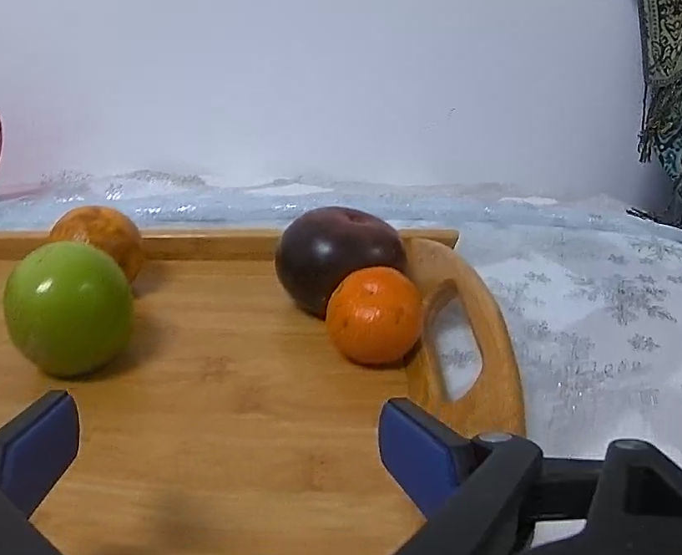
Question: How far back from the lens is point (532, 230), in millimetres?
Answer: About 476 millimetres.

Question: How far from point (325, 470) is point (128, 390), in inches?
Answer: About 3.7 inches.

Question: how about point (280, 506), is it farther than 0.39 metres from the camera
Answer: No.

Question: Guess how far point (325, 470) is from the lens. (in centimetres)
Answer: About 21.0 centimetres.

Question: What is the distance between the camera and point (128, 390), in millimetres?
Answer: About 248 millimetres.

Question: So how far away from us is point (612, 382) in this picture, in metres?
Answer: About 0.272 metres.

